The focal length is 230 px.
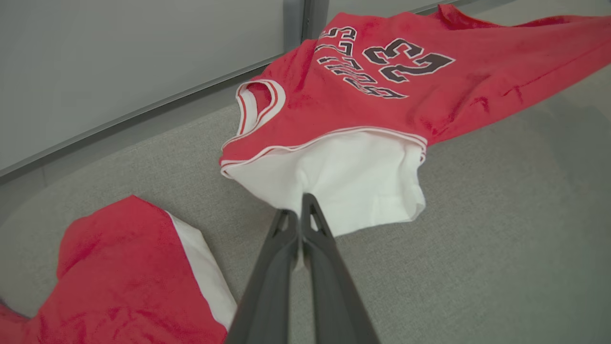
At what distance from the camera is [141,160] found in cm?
24.9

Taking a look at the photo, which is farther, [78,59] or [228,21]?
[228,21]

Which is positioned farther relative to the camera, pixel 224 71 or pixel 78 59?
pixel 224 71

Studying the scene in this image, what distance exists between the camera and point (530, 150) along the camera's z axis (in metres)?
0.306

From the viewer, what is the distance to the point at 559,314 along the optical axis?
264 mm

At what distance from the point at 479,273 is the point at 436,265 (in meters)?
0.056

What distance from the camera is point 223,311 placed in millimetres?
208

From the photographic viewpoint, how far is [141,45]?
40.2 centimetres

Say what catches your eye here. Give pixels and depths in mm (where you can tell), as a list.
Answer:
- white sleeve (344, 181)
- grey wall panel (120, 61): 406 mm

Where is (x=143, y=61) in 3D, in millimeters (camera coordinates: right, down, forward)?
(-309, -233, 430)

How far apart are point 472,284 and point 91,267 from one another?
380 mm

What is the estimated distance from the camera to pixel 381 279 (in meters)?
0.235

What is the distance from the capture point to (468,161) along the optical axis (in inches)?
11.25

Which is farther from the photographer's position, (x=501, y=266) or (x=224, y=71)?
(x=224, y=71)

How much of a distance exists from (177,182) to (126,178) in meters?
0.055

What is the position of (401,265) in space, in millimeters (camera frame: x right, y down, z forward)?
(100, 87, 241)

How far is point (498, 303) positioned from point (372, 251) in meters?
0.162

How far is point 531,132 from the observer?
0.315 meters
